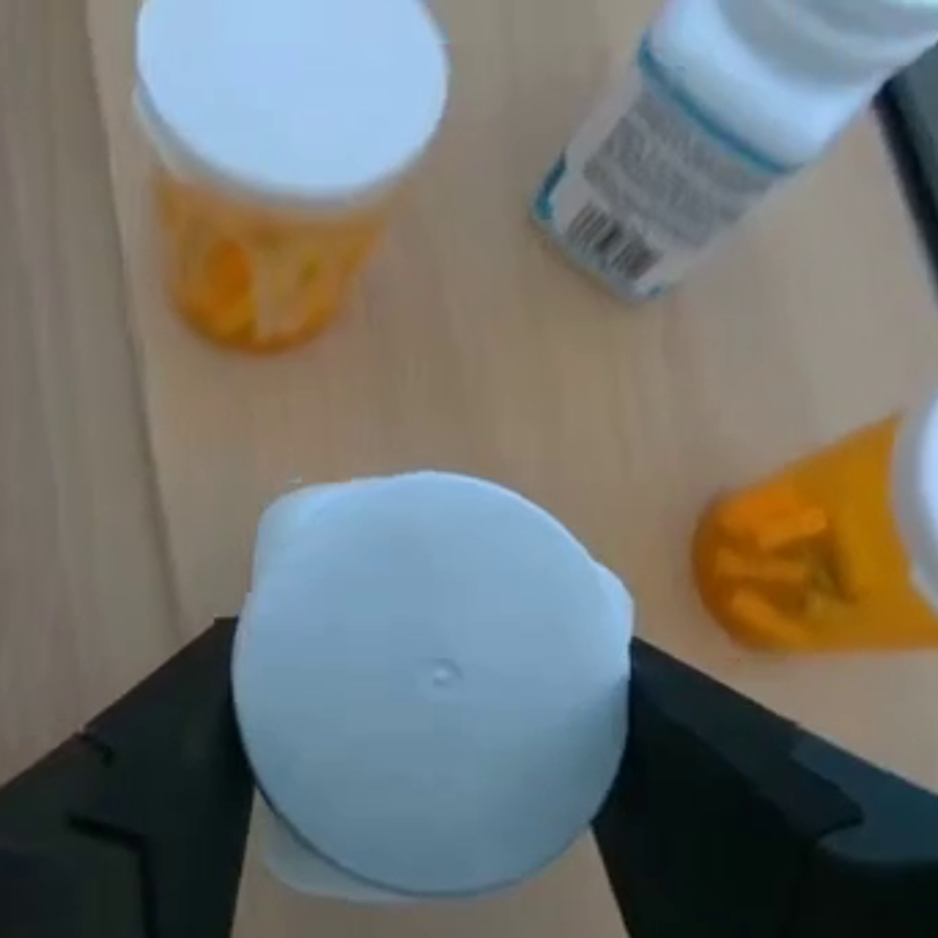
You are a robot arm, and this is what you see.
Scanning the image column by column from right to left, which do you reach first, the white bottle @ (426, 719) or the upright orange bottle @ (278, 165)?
the white bottle
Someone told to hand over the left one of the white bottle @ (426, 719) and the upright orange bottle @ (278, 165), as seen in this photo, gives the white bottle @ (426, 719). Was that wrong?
yes
